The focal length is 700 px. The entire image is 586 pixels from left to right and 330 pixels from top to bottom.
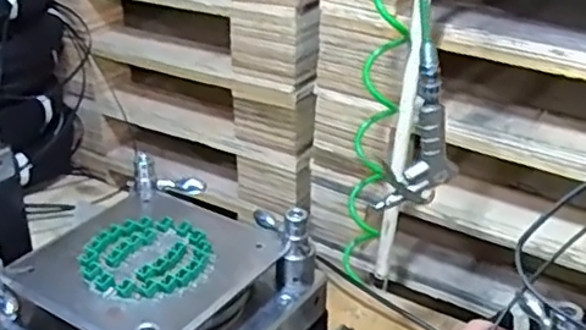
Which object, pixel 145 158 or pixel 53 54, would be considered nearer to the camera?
pixel 145 158

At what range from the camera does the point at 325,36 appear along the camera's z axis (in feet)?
3.270

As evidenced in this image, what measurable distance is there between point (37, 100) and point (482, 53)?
0.718 metres

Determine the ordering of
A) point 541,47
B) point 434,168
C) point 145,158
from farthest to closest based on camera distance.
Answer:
point 541,47 → point 434,168 → point 145,158

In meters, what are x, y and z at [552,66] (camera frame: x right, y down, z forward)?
(0.308, -0.117, 0.839)

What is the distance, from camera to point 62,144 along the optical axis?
1.271 metres

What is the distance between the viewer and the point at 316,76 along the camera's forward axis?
1036 mm

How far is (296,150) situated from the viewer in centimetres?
113.2

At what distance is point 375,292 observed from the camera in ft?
3.266

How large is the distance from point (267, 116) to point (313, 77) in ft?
0.409

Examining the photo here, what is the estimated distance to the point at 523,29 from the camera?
887 mm

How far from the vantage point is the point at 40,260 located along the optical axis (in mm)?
567

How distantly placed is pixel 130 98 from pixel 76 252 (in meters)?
0.777

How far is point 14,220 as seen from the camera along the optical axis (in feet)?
3.071

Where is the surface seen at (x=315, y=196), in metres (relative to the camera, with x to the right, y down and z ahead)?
(0.036, 0.050, 1.123)

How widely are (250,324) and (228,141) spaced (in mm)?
700

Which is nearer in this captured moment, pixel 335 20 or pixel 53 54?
pixel 335 20

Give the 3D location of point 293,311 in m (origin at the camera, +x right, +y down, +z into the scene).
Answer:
(0.000, 0.121, 0.585)

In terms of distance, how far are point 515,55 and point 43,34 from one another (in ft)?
2.539

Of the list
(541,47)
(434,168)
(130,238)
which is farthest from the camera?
(541,47)

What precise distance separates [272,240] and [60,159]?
30.56 inches

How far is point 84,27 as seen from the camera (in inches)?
50.97

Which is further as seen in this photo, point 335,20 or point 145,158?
point 335,20
